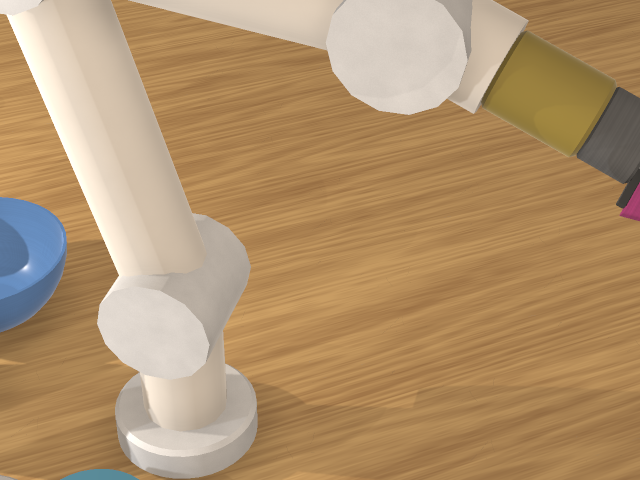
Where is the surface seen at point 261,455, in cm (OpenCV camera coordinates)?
(-5.1, 18.9, 109.3)

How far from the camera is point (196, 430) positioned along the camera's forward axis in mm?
1069

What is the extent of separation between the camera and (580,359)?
46.95 inches

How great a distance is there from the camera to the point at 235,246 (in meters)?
1.032

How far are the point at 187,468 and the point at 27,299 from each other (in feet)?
0.784

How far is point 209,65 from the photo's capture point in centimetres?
165.4

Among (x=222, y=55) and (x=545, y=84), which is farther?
(x=222, y=55)

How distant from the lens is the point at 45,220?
1.264 m

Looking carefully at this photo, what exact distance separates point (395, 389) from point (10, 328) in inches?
14.77

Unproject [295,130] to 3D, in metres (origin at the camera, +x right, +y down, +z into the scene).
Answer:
(-0.030, -0.134, 1.524)

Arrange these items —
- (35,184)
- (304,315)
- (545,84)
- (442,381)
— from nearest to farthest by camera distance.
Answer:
(545,84)
(442,381)
(304,315)
(35,184)

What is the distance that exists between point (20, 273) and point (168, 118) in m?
0.344

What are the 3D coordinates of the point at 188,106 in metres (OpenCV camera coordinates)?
(-0.166, -0.168, 1.569)

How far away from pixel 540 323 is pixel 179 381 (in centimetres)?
39.3

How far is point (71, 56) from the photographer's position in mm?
871

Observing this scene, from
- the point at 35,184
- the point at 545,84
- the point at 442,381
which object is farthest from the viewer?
the point at 35,184

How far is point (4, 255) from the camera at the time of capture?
1290 millimetres

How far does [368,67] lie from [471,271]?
1.676 ft

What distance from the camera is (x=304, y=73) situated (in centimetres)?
163.7

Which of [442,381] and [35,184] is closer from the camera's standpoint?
[442,381]

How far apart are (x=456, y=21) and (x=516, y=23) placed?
0.054 meters

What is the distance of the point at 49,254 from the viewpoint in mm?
1266
